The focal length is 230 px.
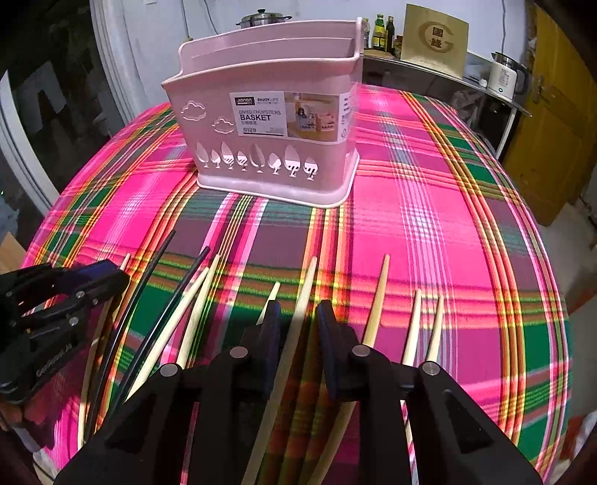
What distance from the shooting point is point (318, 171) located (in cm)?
15.3

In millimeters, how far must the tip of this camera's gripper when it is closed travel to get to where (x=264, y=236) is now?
61

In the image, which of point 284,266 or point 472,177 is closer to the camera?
point 284,266

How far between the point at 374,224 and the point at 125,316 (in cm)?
19.6

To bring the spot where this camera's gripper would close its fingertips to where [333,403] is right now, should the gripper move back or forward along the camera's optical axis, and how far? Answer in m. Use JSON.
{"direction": "back", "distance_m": 0.032}

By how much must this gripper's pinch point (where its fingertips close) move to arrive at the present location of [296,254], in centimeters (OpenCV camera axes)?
(-0.2, -3.4, 2.0)

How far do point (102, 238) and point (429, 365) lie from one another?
28.2 centimetres

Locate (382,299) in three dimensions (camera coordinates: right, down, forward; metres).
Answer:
(0.050, 0.029, 0.126)

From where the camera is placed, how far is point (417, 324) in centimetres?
11.5

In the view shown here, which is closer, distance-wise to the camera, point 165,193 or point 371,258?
point 371,258

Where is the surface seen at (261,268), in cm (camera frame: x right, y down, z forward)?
(-2.3, 1.1, 14.5)

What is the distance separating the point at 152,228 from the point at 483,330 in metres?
0.270

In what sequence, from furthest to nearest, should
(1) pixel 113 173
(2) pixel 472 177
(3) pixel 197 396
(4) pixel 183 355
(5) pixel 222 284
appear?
(1) pixel 113 173 → (2) pixel 472 177 → (5) pixel 222 284 → (4) pixel 183 355 → (3) pixel 197 396

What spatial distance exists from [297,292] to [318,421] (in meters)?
0.075

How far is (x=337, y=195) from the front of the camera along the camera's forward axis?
0.170 meters

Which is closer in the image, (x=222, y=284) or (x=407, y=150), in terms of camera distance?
(x=222, y=284)

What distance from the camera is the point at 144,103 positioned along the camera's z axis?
30.06 inches

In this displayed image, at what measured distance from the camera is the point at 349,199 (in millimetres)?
175

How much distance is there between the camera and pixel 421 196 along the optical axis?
0.569ft

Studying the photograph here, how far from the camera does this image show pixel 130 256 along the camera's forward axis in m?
0.160

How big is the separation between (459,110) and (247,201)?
144.7 cm

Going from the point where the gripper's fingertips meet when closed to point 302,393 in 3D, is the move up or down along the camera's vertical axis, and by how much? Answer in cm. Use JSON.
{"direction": "down", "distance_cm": 3.6}

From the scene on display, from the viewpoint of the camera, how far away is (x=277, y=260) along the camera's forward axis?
0.148 meters

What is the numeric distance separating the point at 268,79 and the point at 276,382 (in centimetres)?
16.6

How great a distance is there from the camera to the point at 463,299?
0.120 m

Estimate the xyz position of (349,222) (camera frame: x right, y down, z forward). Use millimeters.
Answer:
(38, -20, 162)

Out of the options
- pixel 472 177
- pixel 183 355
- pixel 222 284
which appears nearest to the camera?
pixel 183 355
